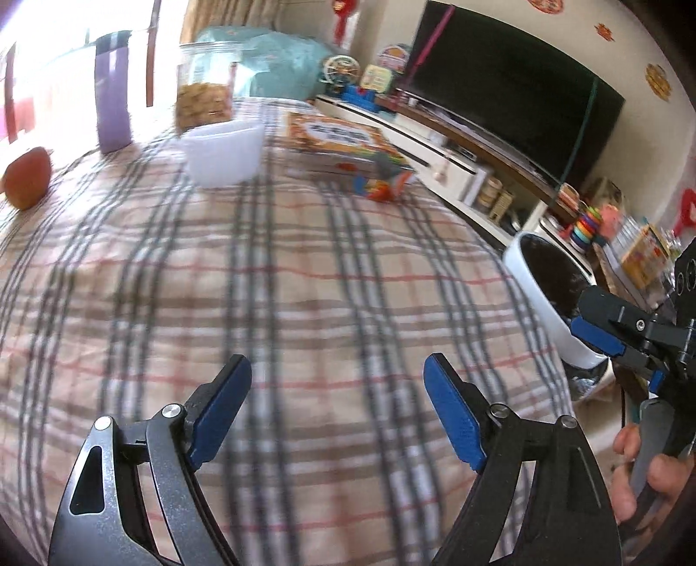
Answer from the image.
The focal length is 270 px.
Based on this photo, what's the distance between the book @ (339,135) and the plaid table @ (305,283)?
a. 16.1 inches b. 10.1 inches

b.

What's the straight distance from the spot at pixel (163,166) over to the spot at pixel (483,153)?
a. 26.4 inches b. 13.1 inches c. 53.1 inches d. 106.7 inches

c.

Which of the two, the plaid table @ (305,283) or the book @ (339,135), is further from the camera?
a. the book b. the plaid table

a.

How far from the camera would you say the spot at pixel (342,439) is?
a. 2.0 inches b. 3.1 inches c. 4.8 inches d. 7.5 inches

c.

